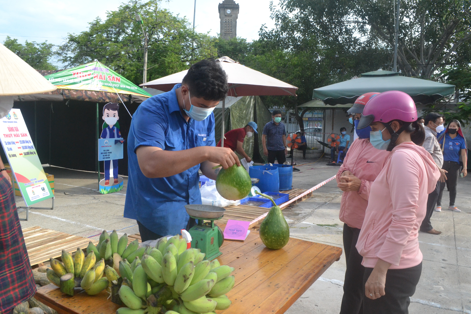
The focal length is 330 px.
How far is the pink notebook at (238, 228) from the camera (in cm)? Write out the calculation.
Opposite edges: (223, 233), (248, 233)
Actual size: about 19.4 cm
Apparent size = 248 - 223 = 25 px
Distance from the camera = focal length * actual size / apparent size = 330 * 19.4 / 25 = 256.1 cm
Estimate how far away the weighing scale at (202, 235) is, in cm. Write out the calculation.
Opposite edges: (205, 204), (205, 259)
Actual size: about 32.8 cm
Apparent size = 259 - 204 = 55 px
Distance from the camera = focal length * actual size / apparent size = 330 * 32.8 / 55 = 196.8 cm
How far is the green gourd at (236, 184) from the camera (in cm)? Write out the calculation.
Opposite edges: (234, 164), (234, 200)
Actual size: about 21.8 cm
Apparent size = 200 - 164 = 36 px
Distance from the camera = focal length * actual size / apparent size = 330 * 21.8 / 36 = 199.8 cm
